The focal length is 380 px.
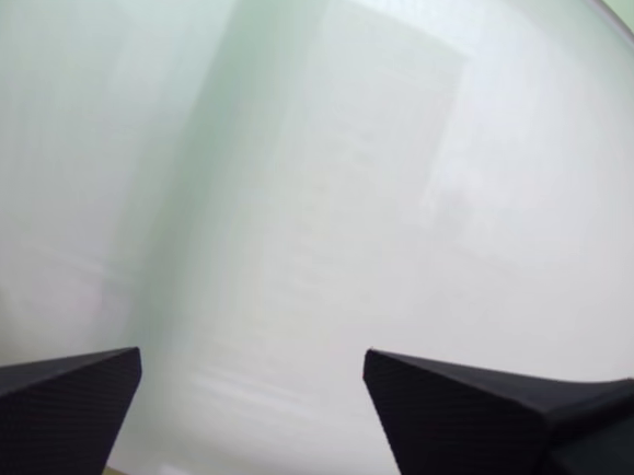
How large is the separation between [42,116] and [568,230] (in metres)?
0.930

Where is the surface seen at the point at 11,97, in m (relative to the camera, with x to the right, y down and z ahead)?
(-0.483, -0.246, 0.437)

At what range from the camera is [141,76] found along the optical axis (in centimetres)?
46.9

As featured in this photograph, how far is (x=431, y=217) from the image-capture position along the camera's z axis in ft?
1.865

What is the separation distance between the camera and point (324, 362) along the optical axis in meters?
0.600

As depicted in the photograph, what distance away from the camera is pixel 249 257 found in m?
0.548

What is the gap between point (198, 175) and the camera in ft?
1.684

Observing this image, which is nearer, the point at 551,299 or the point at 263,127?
the point at 263,127

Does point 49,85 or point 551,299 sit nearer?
point 49,85

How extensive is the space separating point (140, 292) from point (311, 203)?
0.971 feet

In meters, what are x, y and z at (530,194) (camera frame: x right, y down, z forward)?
(0.374, -0.079, 0.579)

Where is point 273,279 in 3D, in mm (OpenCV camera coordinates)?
(-65, 63, 560)

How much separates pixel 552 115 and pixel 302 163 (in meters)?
0.459

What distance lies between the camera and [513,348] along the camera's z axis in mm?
642

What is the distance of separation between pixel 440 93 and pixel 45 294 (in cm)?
71.8

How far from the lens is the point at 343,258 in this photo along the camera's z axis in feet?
1.861

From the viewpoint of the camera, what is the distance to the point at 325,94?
51.0cm

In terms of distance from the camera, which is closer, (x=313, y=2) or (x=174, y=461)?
(x=313, y=2)

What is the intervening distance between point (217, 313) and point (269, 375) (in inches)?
5.56

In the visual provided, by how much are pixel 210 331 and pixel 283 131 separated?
1.061ft

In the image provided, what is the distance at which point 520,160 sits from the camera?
56.4 cm
